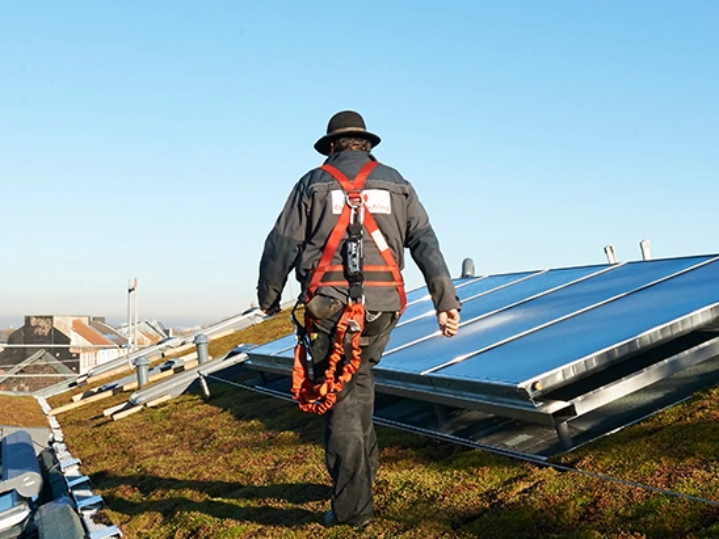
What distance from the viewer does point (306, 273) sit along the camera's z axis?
5.91 meters

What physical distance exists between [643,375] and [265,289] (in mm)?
3064

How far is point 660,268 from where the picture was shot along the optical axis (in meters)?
9.84

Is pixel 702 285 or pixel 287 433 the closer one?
pixel 702 285

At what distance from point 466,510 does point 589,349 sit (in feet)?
5.69

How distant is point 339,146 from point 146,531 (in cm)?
347

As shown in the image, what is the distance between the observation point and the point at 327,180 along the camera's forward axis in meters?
5.94

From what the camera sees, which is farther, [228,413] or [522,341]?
[228,413]

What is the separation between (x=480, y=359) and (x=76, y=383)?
1833 cm

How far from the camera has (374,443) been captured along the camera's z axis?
5.97 m

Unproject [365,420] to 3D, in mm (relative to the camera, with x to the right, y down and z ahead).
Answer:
(45, 1086, 5868)

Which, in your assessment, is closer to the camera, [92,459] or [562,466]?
[562,466]

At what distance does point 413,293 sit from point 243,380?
3.61 m

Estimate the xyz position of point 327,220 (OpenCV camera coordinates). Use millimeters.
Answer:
(-217, -330, 5866)

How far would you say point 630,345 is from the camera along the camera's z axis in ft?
20.6

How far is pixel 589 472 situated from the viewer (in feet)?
18.0

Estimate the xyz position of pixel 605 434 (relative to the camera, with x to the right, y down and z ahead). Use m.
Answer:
(1.93, 1.30, 6.29)

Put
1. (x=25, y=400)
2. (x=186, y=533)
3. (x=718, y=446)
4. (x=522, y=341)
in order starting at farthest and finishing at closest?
(x=25, y=400), (x=522, y=341), (x=186, y=533), (x=718, y=446)

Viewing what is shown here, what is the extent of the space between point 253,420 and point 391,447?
3777 millimetres

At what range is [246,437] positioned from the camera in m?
10.0

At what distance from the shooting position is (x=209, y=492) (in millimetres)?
7521

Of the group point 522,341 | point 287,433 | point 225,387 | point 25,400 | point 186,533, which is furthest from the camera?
point 25,400

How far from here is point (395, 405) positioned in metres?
9.76
